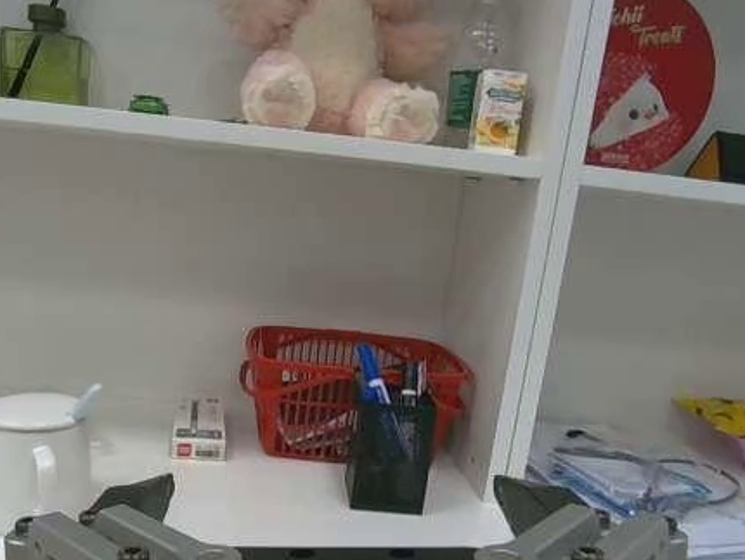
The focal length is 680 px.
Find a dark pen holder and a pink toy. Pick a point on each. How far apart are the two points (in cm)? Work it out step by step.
Dark pen holder: pixel (392, 439), depth ≈ 63.9 cm
Pink toy: pixel (338, 40), depth ≈ 69.7 cm
Gap in the image plane ≈ 40.5 cm
Depth gap = 69.7 - 63.9 = 5.8 cm
Distance = √(gap in the image plane² + depth gap²) = √(40.5² + 5.8²) = 40.9 cm
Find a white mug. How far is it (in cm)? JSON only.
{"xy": [35, 444], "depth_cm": 52.7}
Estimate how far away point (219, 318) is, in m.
0.879
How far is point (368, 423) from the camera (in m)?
0.637
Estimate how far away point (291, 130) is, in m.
0.600
